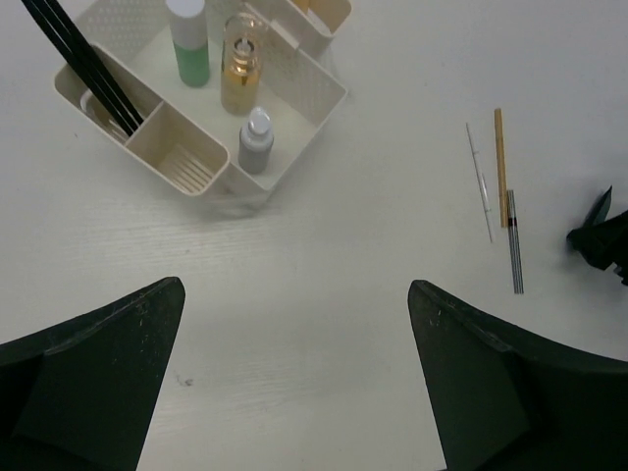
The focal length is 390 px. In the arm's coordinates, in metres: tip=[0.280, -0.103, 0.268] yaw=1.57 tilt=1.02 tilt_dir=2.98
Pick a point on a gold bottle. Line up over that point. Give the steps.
Gold bottle: at (245, 29)
Spot straight below the gripper: (241, 286)
Offset right in the image ≈ -0.012 m
Offset up in the image ≈ 0.211 m
Image right, in the arm's axes = (cos(yaw), sin(yaw)) = (cos(1.57), sin(1.57)) = (0.001, 1.000)
Image up, in the arm's axes = (-sin(yaw), cos(yaw)) = (-1.000, 0.001)
Move = offset right × image right + offset up × image up = -0.012 × (0.001, 1.000) + 0.211 × (-1.000, 0.001) = (-0.211, -0.012) m
New position = tip + move = (0.280, -0.103) + (-0.211, -0.012) = (0.069, -0.115) m
Length of the move = √((-0.211)² + (-0.012)²) = 0.211 m
Lined up before moving (within 0.02 m)? 0.211 ≥ 0.02, so no
